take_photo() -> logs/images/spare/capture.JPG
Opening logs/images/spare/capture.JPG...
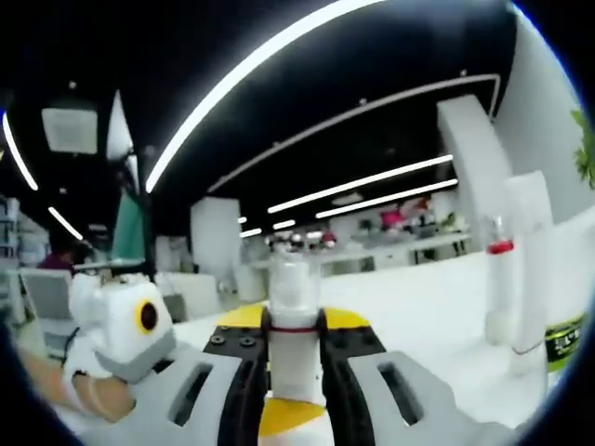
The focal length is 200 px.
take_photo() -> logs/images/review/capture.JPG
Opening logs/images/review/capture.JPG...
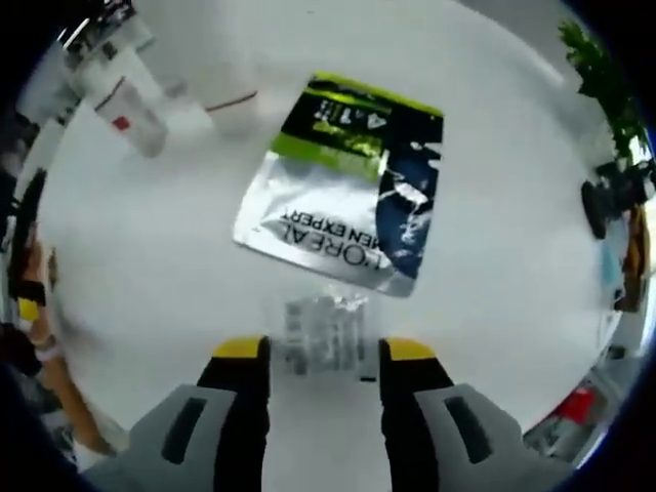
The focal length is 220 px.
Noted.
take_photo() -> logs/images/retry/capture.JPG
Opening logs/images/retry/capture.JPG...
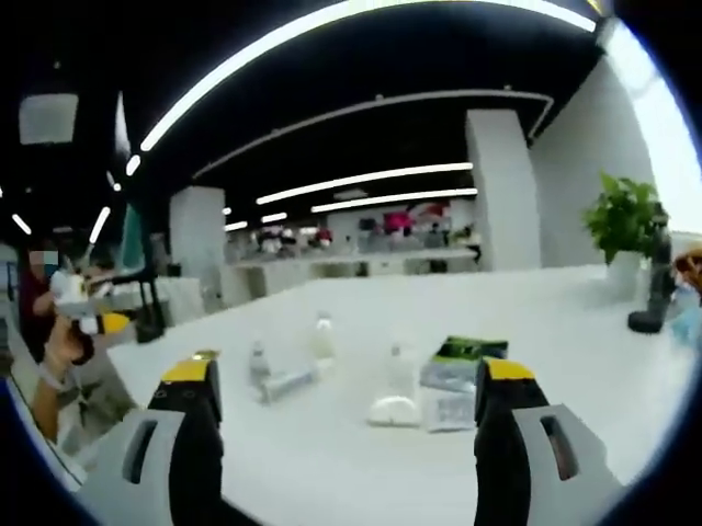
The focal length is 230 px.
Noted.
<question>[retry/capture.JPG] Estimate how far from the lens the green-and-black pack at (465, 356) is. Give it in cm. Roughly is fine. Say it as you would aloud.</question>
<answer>thirty-one centimetres</answer>
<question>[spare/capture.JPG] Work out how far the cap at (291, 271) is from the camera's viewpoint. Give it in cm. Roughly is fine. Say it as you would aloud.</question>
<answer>eleven centimetres</answer>
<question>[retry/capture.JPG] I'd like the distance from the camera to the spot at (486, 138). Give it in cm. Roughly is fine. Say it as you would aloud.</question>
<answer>two hundred nineteen centimetres</answer>
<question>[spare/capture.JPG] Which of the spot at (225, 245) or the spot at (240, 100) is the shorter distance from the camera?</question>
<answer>the spot at (240, 100)</answer>
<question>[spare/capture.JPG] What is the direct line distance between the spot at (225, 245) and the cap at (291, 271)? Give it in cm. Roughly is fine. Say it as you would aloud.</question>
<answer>four hundred eighty-seven centimetres</answer>
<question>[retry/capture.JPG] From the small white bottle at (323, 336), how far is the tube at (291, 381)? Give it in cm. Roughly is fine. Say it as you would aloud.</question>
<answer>nineteen centimetres</answer>
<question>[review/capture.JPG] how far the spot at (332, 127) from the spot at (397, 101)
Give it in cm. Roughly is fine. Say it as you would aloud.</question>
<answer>seven centimetres</answer>
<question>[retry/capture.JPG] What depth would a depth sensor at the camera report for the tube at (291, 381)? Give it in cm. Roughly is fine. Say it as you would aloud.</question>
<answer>twenty-nine centimetres</answer>
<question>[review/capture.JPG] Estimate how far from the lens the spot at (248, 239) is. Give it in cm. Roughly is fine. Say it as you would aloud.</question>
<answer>thirteen centimetres</answer>
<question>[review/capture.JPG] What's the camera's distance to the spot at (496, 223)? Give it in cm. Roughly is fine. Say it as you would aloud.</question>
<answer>fourteen centimetres</answer>
